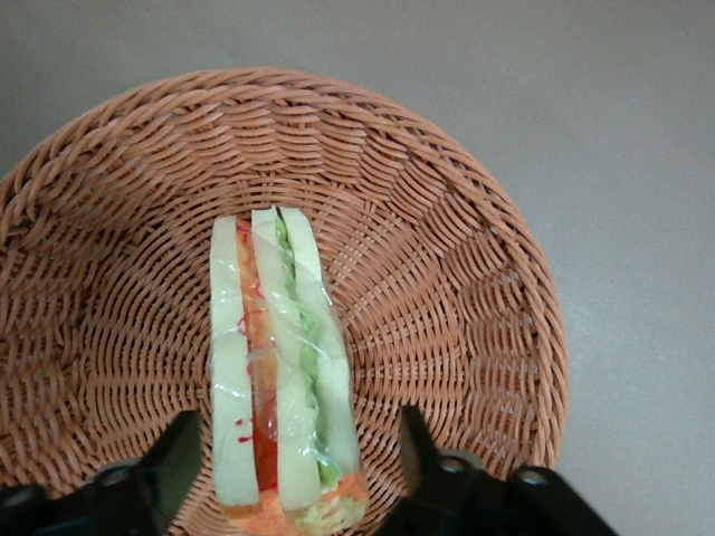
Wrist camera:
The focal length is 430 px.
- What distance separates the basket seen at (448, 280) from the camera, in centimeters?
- 24.0 cm
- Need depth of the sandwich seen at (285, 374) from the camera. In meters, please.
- 0.149 m
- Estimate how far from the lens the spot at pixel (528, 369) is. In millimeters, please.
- 211 mm
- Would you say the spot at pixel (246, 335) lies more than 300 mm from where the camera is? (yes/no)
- no
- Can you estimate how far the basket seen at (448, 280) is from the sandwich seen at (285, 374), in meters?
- 0.122 m
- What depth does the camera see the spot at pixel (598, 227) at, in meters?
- 0.254 m
